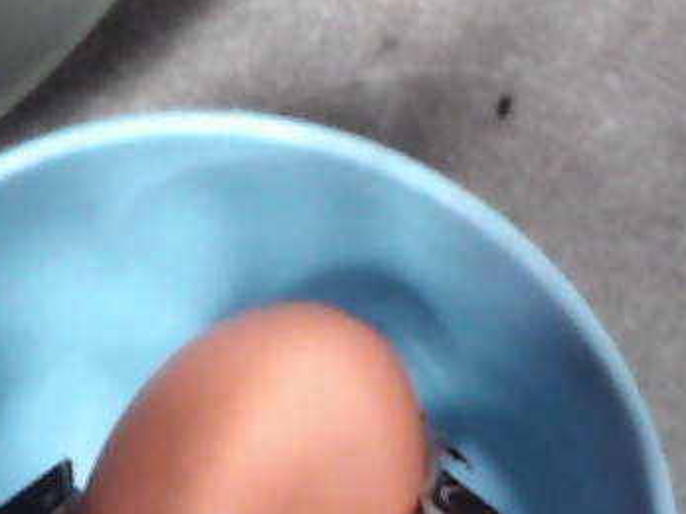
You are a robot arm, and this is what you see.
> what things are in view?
a brown egg, a light blue bowl, black gripper tips, a grey surface with a small dark speck, and part of a pale object in the corner
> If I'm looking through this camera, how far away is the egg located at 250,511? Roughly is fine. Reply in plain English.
Close to 103 mm.
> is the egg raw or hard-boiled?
can't tell from the photo, since the shell hides what's inside.
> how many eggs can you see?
just one
